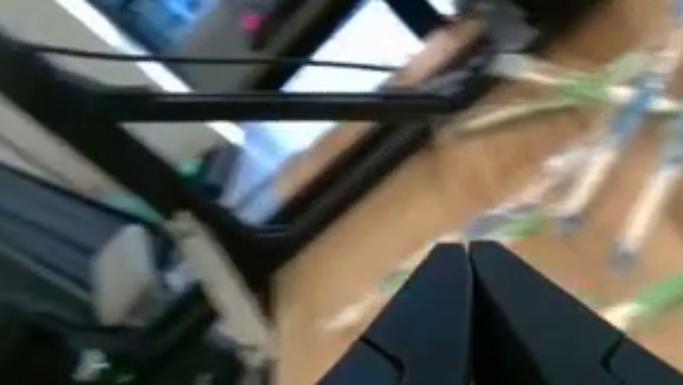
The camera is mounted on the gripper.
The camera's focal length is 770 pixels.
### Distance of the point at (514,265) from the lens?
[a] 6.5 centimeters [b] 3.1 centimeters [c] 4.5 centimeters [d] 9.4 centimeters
[d] 9.4 centimeters

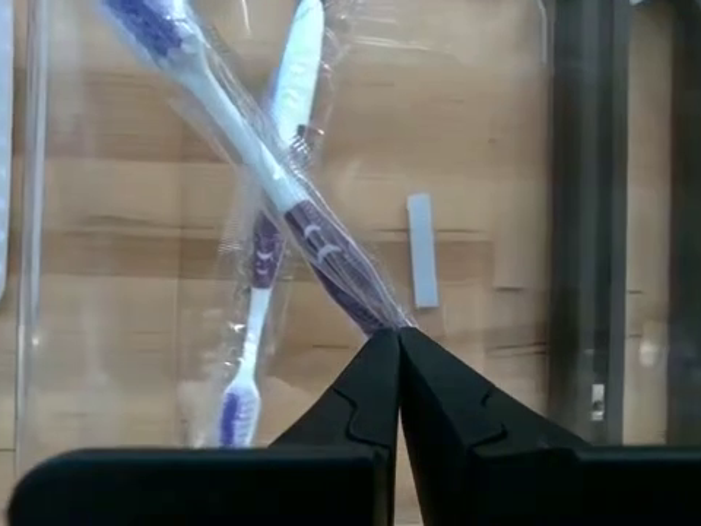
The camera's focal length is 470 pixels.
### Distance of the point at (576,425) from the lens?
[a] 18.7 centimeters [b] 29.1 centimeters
[a] 18.7 centimeters

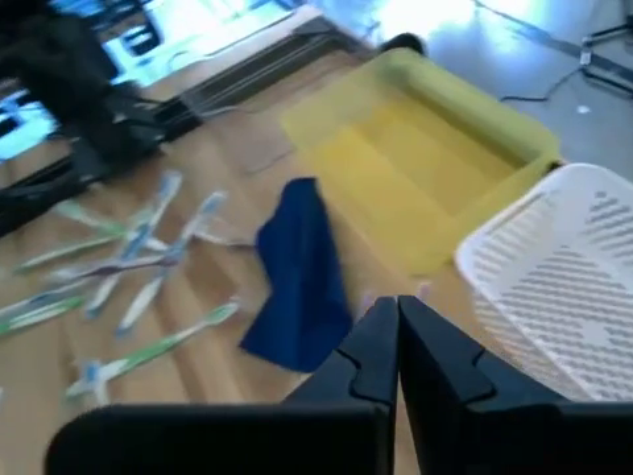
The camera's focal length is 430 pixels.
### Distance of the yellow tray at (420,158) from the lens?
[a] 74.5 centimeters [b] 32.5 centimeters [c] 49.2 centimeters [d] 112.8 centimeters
[c] 49.2 centimeters

